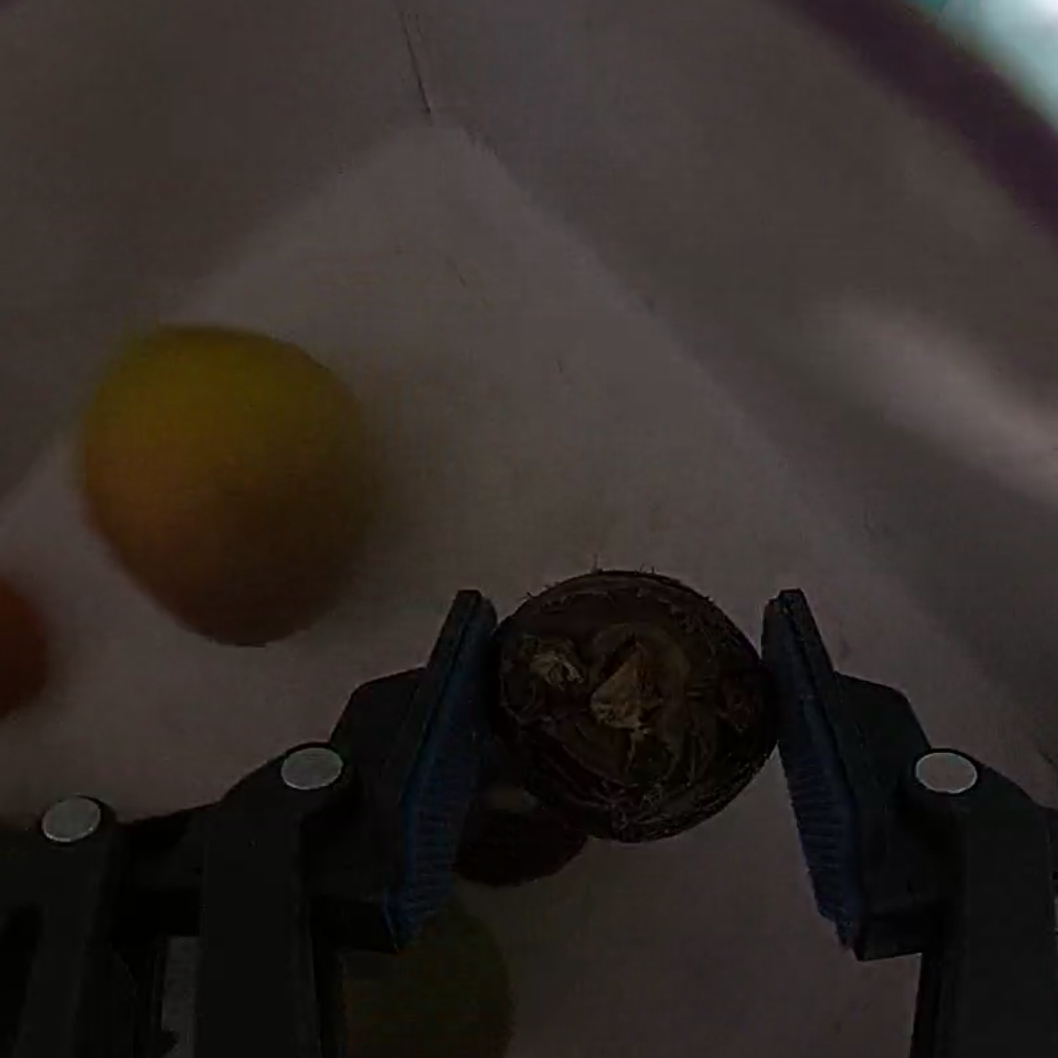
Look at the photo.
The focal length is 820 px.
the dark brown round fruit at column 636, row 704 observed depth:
4 inches
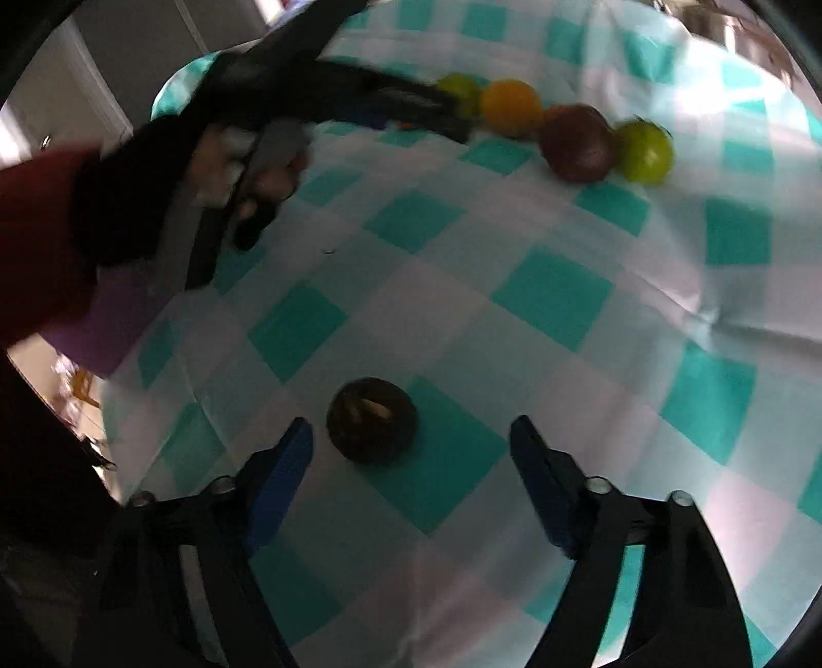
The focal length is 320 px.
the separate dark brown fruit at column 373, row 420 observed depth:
5 inches
